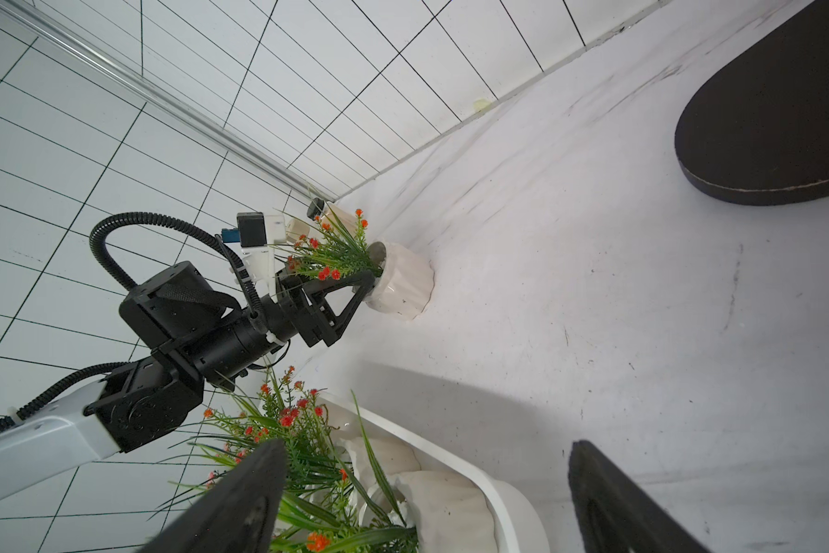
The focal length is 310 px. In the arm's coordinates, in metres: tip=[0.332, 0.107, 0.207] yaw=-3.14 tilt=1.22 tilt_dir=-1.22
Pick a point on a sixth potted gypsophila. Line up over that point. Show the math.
Sixth potted gypsophila: pixel (331, 256)
Going straight down, the gripper lands at: (624, 491)
Offset right in the picture ≈ -0.220 m
Offset up in the picture ≈ 0.227 m
Picture right, in the arm's axes = (cos(yaw), sin(yaw)) = (cos(-3.14), sin(-3.14)) = (-1.000, -0.002)
Picture up, in the arm's axes = (-sin(yaw), cos(yaw)) = (0.002, -1.000)
Move = offset right * picture right + offset up * picture up = -0.220 * (-1.000, -0.002) + 0.227 * (0.002, -1.000) = (0.220, -0.227) m
New position = tip + move = (0.332, 0.107) + (0.220, -0.227) = (0.552, -0.120) m
Length of the move = sqrt(0.220^2 + (-0.227)^2) = 0.316 m
Lined up already (within 0.02 m)? 0.316 >= 0.02, so no
